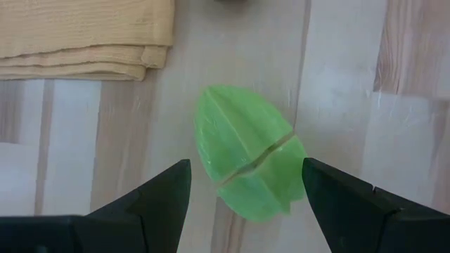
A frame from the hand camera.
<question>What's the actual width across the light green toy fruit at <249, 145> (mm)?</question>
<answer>49 mm.</answer>
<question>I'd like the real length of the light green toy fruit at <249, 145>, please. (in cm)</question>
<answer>7.3 cm.</answer>
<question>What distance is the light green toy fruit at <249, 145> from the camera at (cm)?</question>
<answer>11.1 cm.</answer>
